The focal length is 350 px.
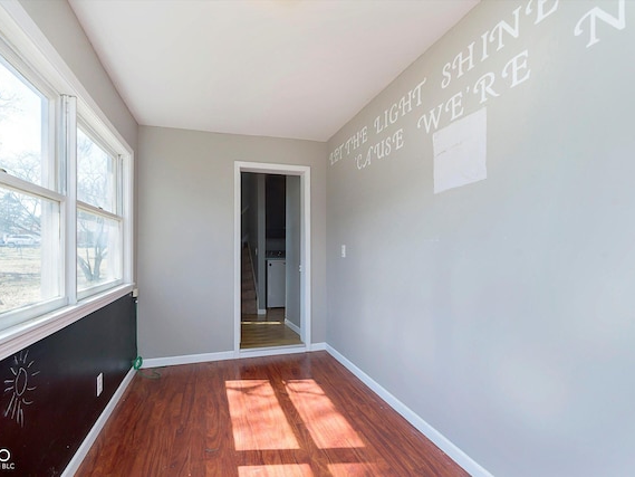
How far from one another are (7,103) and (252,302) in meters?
5.32

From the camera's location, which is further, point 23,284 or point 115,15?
point 115,15

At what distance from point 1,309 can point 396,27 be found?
2365mm

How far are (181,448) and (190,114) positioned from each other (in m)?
2.77

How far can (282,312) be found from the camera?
6287 mm

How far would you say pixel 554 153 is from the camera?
1.42m

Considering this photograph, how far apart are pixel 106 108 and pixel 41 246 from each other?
1250 millimetres

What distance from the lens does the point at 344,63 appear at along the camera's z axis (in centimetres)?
241

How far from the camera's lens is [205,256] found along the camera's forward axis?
12.4ft

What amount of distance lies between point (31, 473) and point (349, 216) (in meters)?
2.79

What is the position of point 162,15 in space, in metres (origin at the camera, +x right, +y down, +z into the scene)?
(-0.85, -1.23, 1.93)

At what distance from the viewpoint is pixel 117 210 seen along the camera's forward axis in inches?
124

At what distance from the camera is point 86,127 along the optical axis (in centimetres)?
231

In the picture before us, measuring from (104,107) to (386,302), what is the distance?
8.21 ft

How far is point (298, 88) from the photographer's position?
279cm

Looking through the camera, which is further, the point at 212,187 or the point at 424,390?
the point at 212,187

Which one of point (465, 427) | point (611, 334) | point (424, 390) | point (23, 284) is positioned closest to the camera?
point (611, 334)

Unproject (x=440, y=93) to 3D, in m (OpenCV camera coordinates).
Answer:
(0.75, -0.89, 2.10)

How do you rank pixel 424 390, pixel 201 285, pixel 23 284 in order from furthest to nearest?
pixel 201 285
pixel 424 390
pixel 23 284

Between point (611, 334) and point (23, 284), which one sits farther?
point (23, 284)

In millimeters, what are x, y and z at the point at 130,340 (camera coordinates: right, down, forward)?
(-1749, 950, 3285)

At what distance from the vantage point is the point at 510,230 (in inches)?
63.9

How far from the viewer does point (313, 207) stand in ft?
13.5
